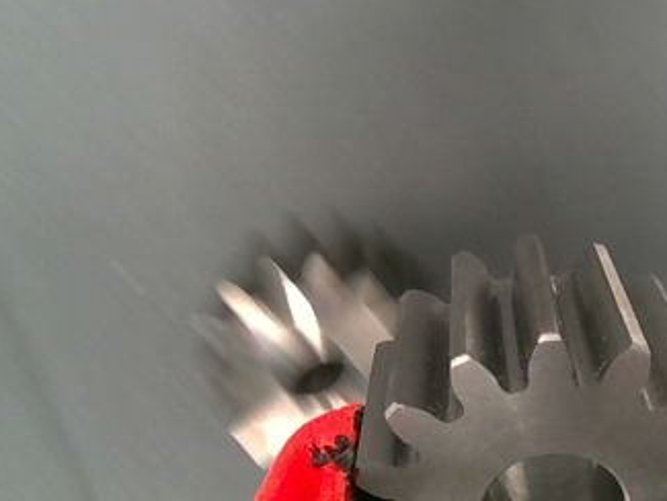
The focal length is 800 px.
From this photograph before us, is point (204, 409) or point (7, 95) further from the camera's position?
point (204, 409)

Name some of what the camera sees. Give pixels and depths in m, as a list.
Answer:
- smaller gear [542, 497]: 0.088 m

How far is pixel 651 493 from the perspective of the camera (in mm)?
77

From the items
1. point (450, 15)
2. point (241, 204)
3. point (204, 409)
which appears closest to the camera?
point (450, 15)

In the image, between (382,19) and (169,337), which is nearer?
(382,19)

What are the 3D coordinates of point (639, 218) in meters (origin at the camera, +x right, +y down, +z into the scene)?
(0.074, -0.008, 0.186)

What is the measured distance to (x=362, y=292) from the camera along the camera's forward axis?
0.549 ft

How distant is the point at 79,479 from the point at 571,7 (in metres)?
0.175

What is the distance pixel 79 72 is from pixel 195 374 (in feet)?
0.255

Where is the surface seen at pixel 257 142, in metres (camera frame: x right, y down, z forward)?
(-0.017, -0.024, 0.187)

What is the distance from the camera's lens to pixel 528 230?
0.623 feet

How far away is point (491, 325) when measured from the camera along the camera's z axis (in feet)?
0.269

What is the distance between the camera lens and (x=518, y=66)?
6.90 inches

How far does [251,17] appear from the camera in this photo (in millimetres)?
177

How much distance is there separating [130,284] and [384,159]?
6.9 cm

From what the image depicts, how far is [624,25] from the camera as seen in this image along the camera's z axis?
0.170 metres

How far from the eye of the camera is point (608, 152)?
181mm
